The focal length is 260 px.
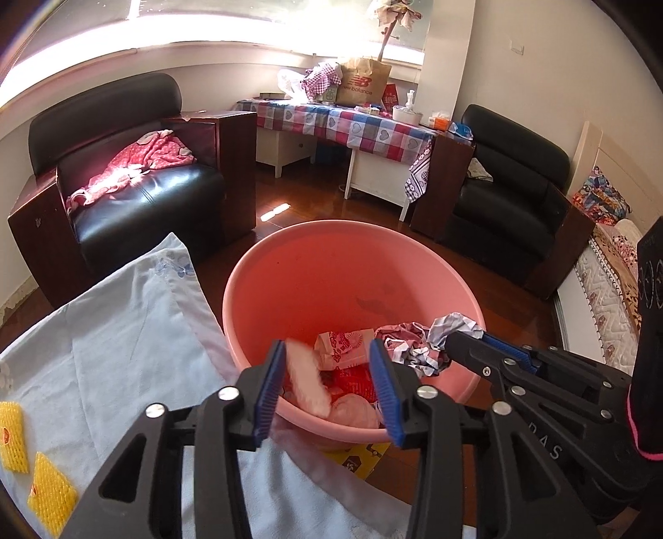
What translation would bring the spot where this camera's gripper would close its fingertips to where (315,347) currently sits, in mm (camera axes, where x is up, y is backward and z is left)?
(-55, -211, 18)

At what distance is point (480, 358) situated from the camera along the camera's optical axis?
114 millimetres

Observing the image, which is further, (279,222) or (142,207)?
(279,222)

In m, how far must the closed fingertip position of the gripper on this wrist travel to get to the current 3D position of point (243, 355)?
0.057

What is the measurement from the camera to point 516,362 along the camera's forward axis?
10.1cm

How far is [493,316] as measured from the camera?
906mm

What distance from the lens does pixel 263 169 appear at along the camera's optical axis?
1.676 m

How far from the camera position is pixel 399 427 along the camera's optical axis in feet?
0.219

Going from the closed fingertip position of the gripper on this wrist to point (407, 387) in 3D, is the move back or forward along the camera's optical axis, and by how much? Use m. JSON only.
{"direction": "back", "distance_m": 0.049}

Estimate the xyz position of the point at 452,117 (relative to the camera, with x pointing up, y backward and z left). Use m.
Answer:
(1.092, -1.292, -0.821)

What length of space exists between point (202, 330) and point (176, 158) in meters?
0.925

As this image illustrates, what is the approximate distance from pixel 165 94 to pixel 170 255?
116.6 cm

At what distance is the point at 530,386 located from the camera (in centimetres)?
7.8

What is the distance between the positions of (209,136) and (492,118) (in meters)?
1.547

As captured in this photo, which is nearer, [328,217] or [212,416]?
[212,416]

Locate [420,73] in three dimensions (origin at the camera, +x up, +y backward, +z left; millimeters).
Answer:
(1367, -1172, -600)

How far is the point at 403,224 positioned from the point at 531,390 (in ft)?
4.370

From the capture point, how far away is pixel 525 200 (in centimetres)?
106.6

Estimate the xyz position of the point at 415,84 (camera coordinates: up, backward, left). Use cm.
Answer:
(139.8, -133.3, -61.4)

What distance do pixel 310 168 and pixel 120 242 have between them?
4.921 ft

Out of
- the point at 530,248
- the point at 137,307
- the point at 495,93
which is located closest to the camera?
the point at 137,307

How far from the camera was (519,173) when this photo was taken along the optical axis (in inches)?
42.79

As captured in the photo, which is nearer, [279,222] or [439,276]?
[439,276]

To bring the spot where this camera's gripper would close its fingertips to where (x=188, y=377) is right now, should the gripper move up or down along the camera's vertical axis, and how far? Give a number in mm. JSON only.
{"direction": "down", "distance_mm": 39}

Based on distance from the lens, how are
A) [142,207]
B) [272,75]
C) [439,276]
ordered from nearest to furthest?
[439,276], [142,207], [272,75]

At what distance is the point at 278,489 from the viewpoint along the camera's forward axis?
0.118m

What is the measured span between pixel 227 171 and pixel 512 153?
1525 millimetres
